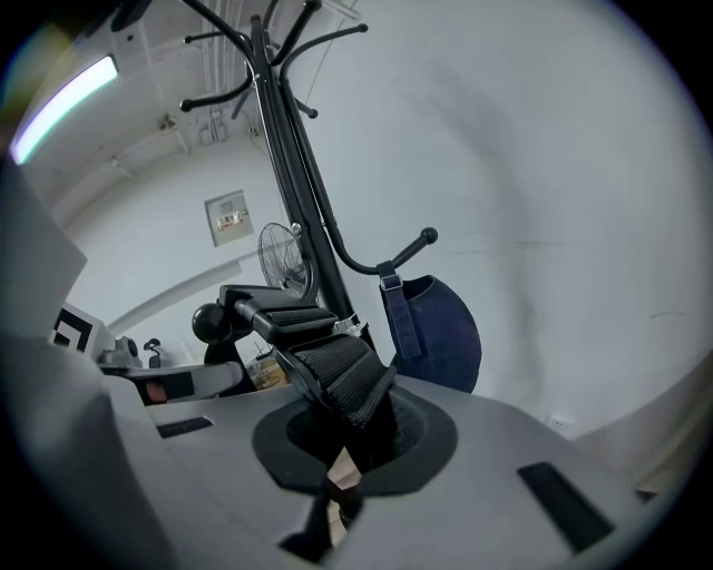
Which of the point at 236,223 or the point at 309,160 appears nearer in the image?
the point at 309,160

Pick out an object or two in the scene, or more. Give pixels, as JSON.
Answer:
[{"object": "strip light", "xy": [67, 101]}]

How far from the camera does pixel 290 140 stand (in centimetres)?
15.5

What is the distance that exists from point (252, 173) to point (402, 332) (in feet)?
8.394

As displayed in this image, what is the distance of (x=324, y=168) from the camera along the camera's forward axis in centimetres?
93.6

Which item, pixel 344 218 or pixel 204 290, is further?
pixel 204 290

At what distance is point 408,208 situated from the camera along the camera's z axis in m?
0.554

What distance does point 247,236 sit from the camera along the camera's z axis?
1.751 metres

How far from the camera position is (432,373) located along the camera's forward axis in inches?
6.30

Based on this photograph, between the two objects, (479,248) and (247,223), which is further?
(247,223)

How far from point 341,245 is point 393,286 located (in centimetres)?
7.5

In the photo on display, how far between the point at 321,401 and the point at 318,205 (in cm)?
18.3

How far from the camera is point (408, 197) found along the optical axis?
0.533 meters

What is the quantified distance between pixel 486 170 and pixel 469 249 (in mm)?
214

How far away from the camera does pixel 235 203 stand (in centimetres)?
165.2

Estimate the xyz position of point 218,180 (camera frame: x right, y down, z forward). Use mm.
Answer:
(-1721, -1297, 1523)

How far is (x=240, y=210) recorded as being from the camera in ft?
5.526

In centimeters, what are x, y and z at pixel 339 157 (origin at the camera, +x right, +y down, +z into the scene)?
(-10.2, -68.6, 77.0)
